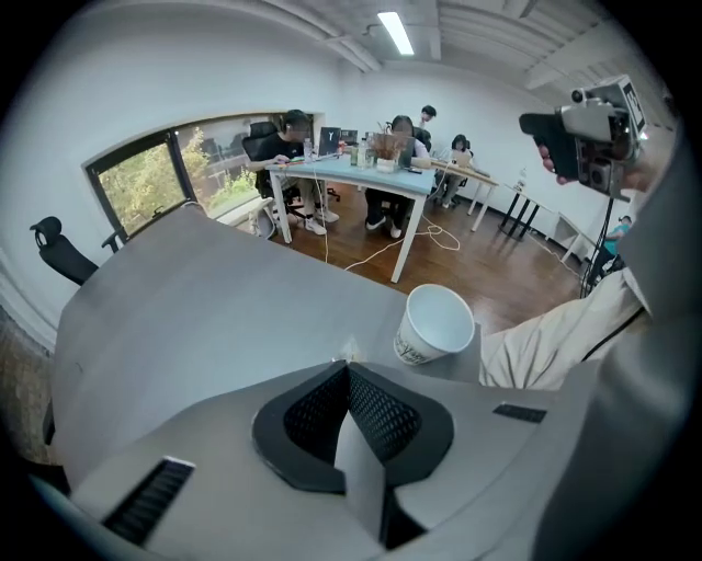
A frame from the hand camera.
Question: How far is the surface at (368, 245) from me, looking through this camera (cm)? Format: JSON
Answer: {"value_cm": 153.0}

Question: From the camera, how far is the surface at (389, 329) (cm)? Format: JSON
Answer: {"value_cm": 20.9}

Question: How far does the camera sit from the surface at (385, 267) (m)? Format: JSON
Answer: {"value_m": 1.339}

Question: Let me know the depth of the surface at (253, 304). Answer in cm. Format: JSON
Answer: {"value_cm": 22.5}

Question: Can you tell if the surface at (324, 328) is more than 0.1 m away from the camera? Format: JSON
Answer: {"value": true}

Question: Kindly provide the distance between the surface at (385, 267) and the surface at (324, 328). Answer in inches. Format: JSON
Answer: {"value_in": 47.1}

